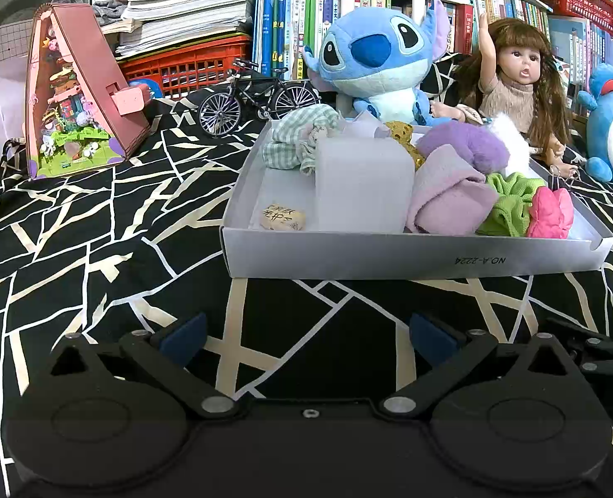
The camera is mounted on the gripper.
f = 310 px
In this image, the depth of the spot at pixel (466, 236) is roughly 15.8 cm.
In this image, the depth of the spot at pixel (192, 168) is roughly 31.2 cm.
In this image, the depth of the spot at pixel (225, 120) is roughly 40.6 cm.
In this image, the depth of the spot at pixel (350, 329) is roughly 15.6 cm.
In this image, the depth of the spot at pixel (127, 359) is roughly 7.6 cm.
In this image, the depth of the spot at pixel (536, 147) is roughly 36.6 cm.
